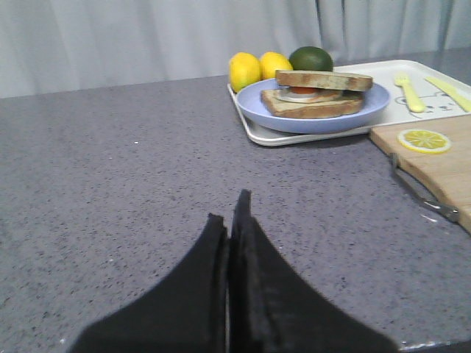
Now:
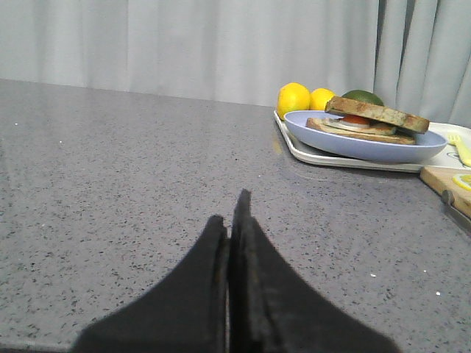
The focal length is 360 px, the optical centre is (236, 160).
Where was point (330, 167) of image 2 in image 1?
[287, 145]
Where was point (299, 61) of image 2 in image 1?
[243, 23]
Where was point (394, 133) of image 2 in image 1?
[342, 95]
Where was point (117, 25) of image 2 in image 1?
[46, 24]
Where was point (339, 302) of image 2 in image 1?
hidden
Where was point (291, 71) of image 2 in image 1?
[237, 35]
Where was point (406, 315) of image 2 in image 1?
[358, 302]
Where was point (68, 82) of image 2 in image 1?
[13, 93]
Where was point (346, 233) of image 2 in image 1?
[305, 224]
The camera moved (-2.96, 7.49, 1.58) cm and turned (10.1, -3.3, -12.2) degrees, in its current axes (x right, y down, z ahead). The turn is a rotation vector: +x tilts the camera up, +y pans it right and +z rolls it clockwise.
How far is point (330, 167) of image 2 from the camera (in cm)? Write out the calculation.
In image 1: (287, 145)
Lens distortion: small
With the camera's turn undone = (287, 145) rotated by (-10.1, 3.3, 12.2) degrees = (304, 222)
Shift in y = 222 − 167 = 55 px
Pixels from centre = 222 − 160 = 62 px
Depth = (focal length × move down − pixels from centre × move ahead) / shift = (360 × 7.49 − 62 × 1.58) / 55 = (2696.4 − 97.96) / 55 = 2598.44 / 55 = 47.2 cm
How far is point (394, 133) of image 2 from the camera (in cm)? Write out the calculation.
In image 1: (342, 95)
Lens distortion: small
With the camera's turn undone = (342, 95) rotated by (-10.1, 3.3, 12.2) degrees = (368, 184)
Shift in y = 184 − 133 = 51 px
Pixels from centre = 184 − 160 = 24 px
Depth = (focal length × move down − pixels from centre × move ahead) / shift = (360 × 7.49 − 24 × 1.58) / 51 = (2696.4 − 37.92) / 51 = 2658.48 / 51 = 52.1 cm
